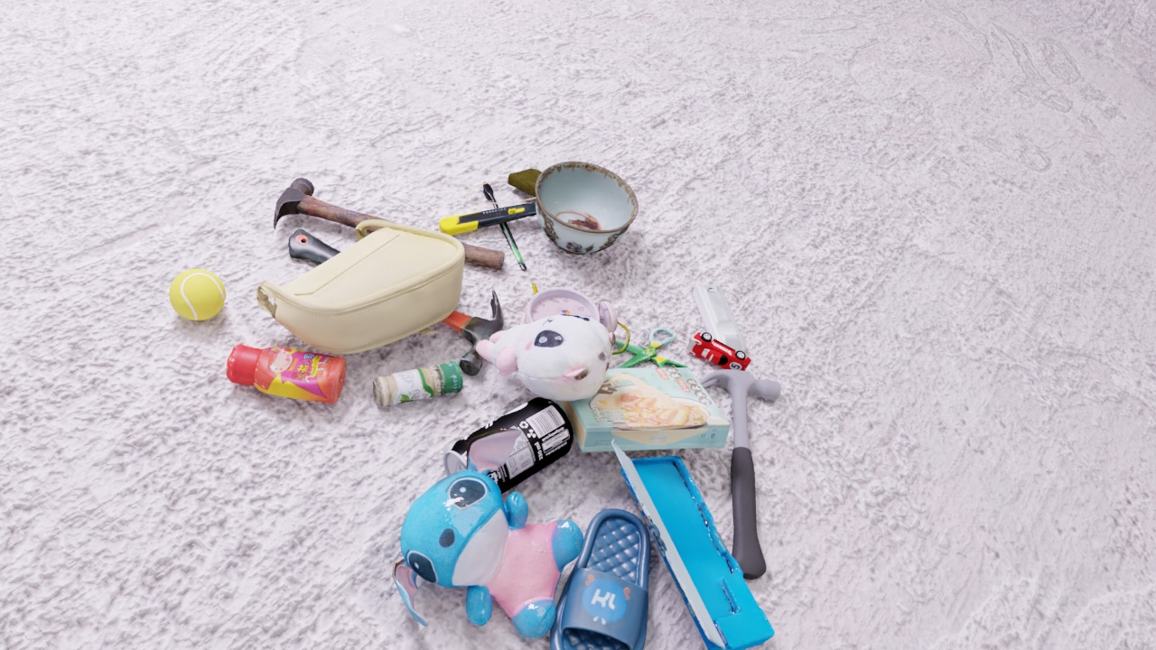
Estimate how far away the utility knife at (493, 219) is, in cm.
127.9
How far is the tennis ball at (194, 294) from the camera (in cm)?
104.2
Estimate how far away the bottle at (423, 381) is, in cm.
104.7
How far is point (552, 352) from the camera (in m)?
0.982
